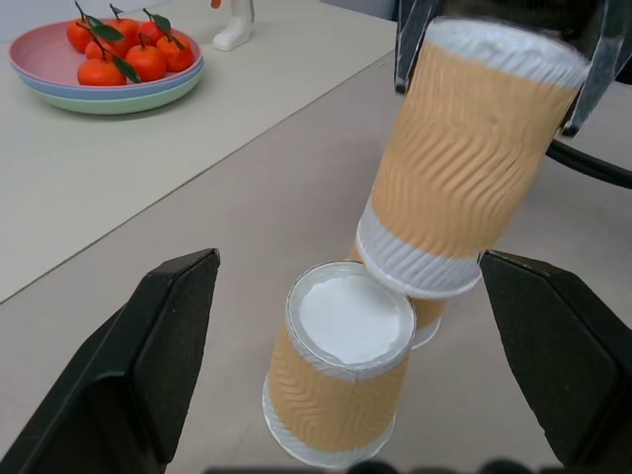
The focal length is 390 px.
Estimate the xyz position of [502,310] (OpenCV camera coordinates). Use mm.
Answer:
(44, 17, 90)

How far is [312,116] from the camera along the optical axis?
44.1 centimetres

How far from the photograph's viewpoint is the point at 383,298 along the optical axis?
0.527 ft

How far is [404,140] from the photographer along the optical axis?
0.134m

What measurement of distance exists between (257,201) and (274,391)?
18.3 cm

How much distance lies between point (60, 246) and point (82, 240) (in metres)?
0.015

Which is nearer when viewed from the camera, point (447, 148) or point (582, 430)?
point (582, 430)

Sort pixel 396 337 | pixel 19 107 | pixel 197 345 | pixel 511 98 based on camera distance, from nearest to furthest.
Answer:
1. pixel 197 345
2. pixel 511 98
3. pixel 396 337
4. pixel 19 107

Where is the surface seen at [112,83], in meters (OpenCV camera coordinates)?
(-0.201, -0.154, 0.384)

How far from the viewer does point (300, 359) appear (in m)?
0.153

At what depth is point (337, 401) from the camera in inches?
6.10

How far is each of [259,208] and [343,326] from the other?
0.623 feet

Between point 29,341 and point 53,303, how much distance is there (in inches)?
1.07

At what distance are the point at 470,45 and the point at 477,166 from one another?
3.6 cm

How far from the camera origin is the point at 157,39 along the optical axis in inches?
17.77

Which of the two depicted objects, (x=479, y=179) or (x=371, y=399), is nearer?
(x=479, y=179)

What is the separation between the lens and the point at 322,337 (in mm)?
148

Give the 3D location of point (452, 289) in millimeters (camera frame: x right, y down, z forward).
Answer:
(55, 20, 155)

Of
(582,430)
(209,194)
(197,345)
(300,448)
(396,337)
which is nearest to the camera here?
(582,430)

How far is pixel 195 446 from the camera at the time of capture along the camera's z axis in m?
0.192

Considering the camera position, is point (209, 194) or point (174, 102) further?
point (174, 102)

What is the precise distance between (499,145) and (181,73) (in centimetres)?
37.9

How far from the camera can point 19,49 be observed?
0.417 metres
